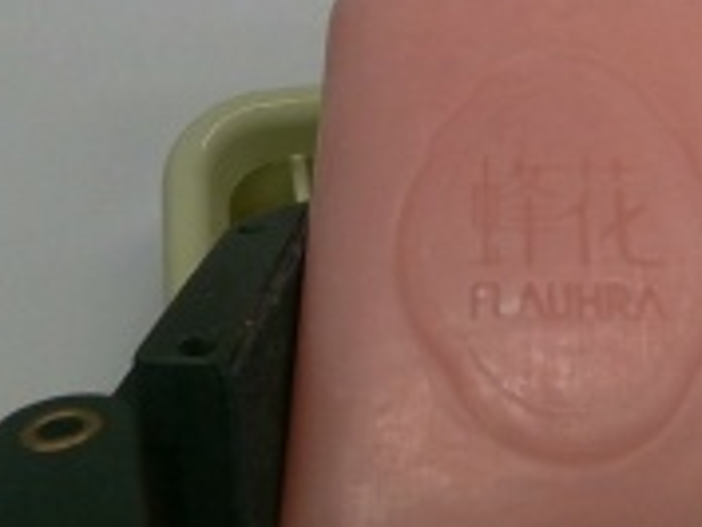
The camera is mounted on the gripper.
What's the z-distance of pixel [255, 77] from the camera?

214 mm

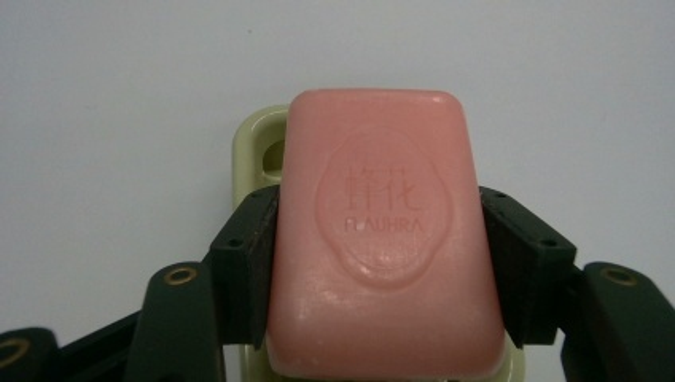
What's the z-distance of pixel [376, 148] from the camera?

79 mm

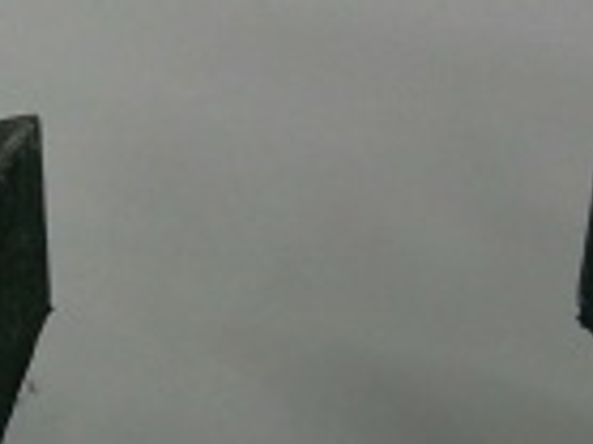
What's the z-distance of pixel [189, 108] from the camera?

158 mm

